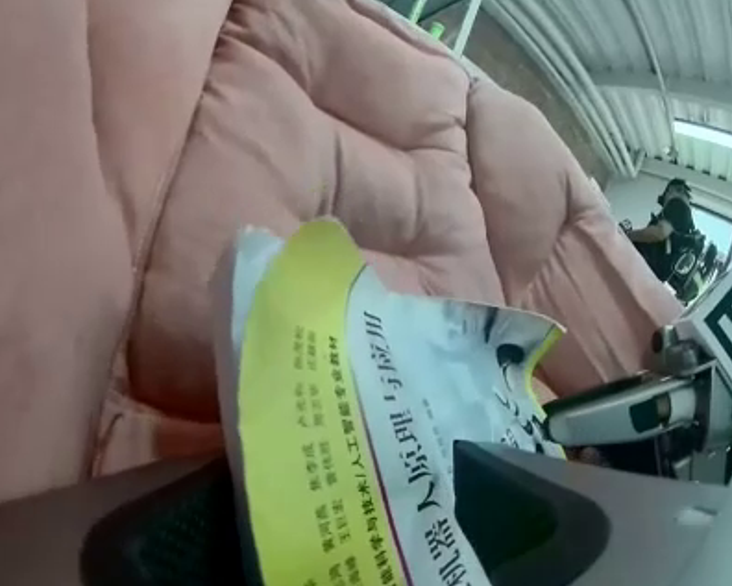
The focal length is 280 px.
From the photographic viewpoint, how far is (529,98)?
7.498 ft

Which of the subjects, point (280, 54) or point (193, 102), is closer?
point (193, 102)

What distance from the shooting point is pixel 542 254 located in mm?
319

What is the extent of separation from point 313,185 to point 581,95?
3.633 m

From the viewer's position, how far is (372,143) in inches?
11.56

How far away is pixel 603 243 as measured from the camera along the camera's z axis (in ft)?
0.920

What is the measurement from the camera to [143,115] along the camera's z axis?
11.2 centimetres

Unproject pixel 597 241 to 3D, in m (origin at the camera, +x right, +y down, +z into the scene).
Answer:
(0.280, -0.066, 0.284)

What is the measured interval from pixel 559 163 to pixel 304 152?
349 mm

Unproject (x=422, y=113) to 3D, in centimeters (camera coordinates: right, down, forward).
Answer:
(7.1, -22.6, 32.0)

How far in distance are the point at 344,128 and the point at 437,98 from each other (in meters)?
0.154

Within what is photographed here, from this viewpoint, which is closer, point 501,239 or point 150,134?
point 150,134

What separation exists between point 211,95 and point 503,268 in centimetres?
34.7

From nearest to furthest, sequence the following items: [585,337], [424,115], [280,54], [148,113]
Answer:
[148,113], [280,54], [585,337], [424,115]

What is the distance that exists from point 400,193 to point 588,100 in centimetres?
359.0

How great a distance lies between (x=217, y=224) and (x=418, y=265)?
0.636ft

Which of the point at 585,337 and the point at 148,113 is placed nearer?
the point at 148,113

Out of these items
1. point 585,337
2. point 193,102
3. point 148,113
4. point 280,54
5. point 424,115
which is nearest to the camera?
point 148,113

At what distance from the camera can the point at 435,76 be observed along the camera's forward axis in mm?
320

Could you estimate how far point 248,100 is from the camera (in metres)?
0.189

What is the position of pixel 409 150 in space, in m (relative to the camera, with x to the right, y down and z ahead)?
(0.054, -0.178, 0.330)

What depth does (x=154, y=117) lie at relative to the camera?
121 millimetres

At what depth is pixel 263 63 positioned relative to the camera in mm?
203
